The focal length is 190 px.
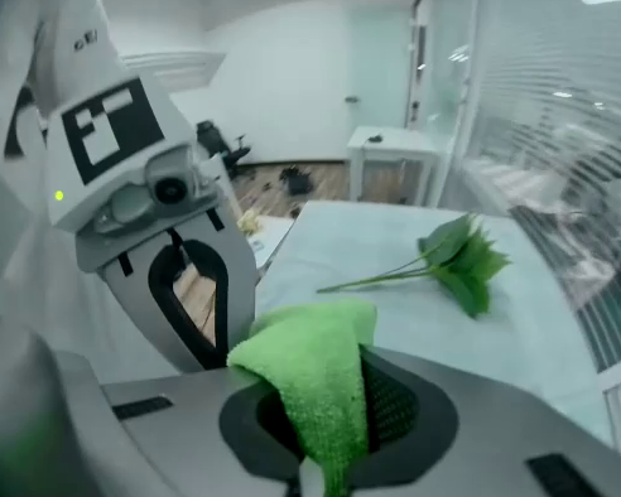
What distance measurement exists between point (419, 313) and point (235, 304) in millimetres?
246

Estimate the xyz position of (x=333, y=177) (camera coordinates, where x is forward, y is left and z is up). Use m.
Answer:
(2.613, -0.314, 1.020)

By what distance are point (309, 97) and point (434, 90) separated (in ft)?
6.529

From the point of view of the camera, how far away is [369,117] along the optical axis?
2367 millimetres

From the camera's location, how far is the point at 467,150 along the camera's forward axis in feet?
2.302

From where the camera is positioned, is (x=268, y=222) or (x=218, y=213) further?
(x=268, y=222)

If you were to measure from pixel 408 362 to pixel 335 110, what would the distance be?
10.400 feet

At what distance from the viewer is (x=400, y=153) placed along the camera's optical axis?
106.7 centimetres

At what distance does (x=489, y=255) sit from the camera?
0.639ft

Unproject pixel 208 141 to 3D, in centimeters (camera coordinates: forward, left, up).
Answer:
(278.1, 169.4, 171.1)

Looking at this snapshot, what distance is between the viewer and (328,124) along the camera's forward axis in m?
2.604

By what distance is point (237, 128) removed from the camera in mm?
3009

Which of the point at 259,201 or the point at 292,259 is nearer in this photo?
the point at 292,259

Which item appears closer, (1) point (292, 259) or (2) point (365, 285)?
(2) point (365, 285)

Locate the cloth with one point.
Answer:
(314, 390)

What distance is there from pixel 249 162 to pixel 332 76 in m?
2.053

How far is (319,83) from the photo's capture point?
2252mm

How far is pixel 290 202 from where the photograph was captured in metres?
2.243
